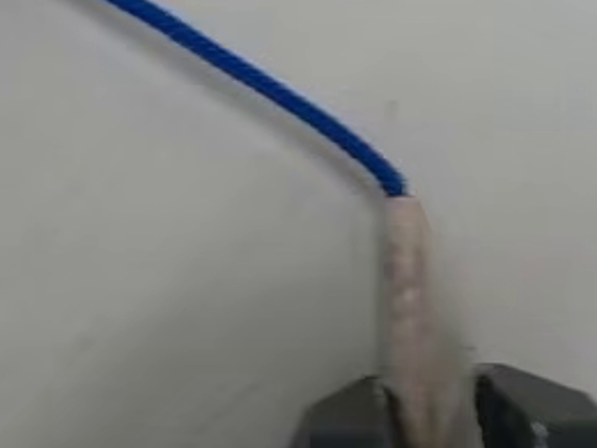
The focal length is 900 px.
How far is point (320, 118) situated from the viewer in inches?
4.26

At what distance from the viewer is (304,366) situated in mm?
102

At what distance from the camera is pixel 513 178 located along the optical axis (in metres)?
0.110

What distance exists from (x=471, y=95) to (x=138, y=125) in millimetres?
40

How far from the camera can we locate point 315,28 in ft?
0.369

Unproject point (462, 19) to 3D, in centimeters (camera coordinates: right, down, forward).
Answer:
(2.1, -2.5, 11.5)

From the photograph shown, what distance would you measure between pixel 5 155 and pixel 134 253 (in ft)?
0.062

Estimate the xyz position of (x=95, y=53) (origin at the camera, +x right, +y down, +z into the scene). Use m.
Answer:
(-0.024, -0.020, 0.111)

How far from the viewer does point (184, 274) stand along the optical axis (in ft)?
0.342

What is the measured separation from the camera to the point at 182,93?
0.362 feet

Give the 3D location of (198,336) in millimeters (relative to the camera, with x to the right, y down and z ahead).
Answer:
(-11, 13, 102)

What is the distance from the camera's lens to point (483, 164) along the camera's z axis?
0.110 meters

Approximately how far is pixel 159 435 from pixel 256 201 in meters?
0.029

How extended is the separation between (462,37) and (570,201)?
0.079ft

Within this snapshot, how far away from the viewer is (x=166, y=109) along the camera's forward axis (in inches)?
4.32

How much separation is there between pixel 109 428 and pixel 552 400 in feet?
0.159

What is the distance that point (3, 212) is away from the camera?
0.105 m
